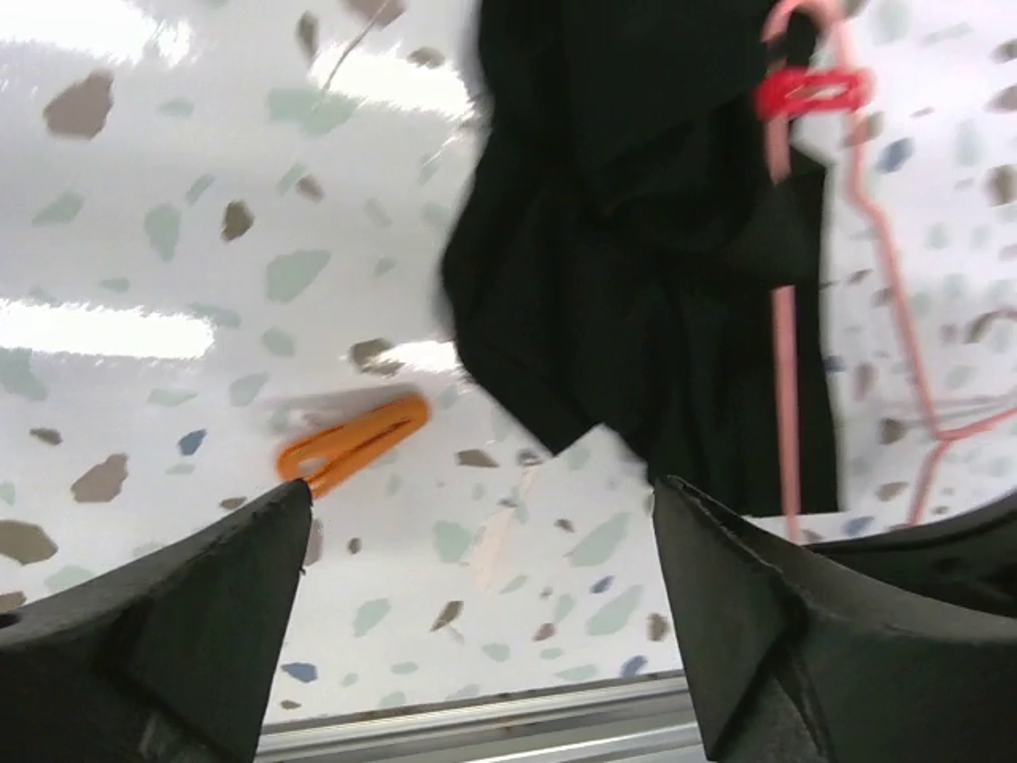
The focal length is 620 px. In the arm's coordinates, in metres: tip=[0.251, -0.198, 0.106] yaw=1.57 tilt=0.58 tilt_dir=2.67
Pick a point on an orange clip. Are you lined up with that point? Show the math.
Orange clip: pixel (347, 445)
Where the gripper would land: (420, 372)
Error right in the image ~ -0.029 m
Error up in the image ~ -0.022 m
Image right, in the arm's axes = (cos(yaw), sin(yaw)) = (cos(1.57), sin(1.57)) = (0.001, 1.000)
Image up, in the arm's axes = (-sin(yaw), cos(yaw)) = (-1.000, 0.001)
Move = error right * image right + error up * image up = -0.029 * (0.001, 1.000) + (-0.022) * (-1.000, 0.001) = (0.022, -0.029) m
Goal = tip + move = (0.251, -0.198) + (0.022, -0.029) = (0.273, -0.227) m
Length of the move = sqrt(0.022**2 + (-0.029)**2) = 0.036 m
Lined up (within 0.02 m)? 0.036 >= 0.02, so no
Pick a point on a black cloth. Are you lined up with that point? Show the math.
Black cloth: pixel (623, 242)
Where the gripper would land: (420, 372)
Error right in the image ~ 0.078 m
Error up in the image ~ 0.047 m
Image right, in the arm's axes = (cos(yaw), sin(yaw)) = (cos(1.57), sin(1.57)) = (0.001, 1.000)
Image up, in the arm's axes = (-sin(yaw), cos(yaw)) = (-1.000, 0.001)
Move = error right * image right + error up * image up = 0.078 * (0.001, 1.000) + 0.047 * (-1.000, 0.001) = (-0.047, 0.078) m
Goal = tip + move = (0.251, -0.198) + (-0.047, 0.078) = (0.204, -0.120) m
Length of the move = sqrt((-0.047)**2 + 0.078**2) = 0.091 m
Lined up (within 0.02 m)? 0.091 >= 0.02, so no
